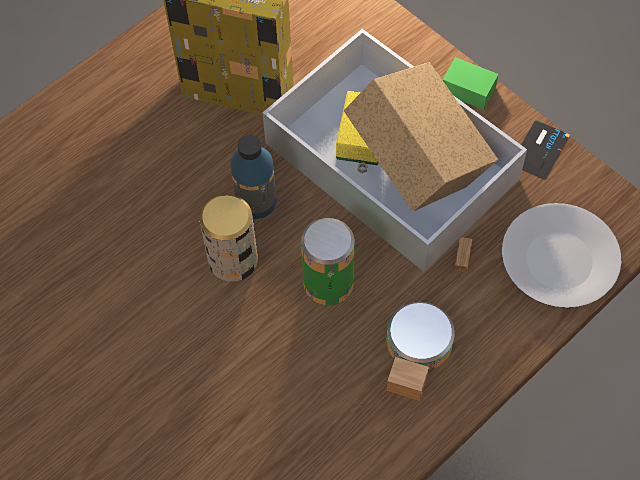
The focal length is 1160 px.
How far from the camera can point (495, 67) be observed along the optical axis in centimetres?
252.0

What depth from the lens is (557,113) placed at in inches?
96.80

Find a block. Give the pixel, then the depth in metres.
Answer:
[407,378], 1.436 metres

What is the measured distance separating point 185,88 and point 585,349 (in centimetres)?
96.9

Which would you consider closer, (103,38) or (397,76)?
(397,76)

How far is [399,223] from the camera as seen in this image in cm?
149.8

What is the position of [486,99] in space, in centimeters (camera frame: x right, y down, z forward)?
(23.7, -20.0, 165.5)

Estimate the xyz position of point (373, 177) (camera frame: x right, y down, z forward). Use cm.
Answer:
(7.4, -8.7, 161.4)

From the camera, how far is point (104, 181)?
5.320 feet

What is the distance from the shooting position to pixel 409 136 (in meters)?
1.48

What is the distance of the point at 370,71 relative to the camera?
1.70 m

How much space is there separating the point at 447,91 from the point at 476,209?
166mm

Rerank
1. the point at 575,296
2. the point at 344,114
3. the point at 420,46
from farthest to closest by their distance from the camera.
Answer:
1. the point at 420,46
2. the point at 344,114
3. the point at 575,296

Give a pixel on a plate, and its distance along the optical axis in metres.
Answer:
(561, 255), 1.549 metres

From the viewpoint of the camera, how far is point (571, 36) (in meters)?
2.56

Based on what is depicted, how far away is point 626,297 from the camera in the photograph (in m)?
2.25

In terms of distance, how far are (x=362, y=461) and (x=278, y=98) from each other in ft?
1.72

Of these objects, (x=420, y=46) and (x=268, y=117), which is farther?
(x=420, y=46)

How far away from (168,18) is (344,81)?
0.29 meters
